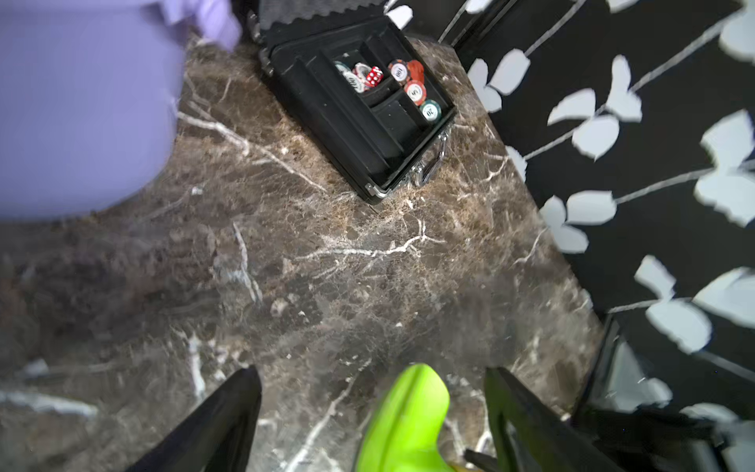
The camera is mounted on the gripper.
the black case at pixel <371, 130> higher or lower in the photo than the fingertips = higher
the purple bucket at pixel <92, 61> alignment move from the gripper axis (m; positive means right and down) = (-0.109, -0.096)
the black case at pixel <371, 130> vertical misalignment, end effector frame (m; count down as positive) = -0.036
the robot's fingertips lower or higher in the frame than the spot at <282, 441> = higher
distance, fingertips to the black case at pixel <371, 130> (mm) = 325
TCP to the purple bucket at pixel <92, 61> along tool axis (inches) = 2.3
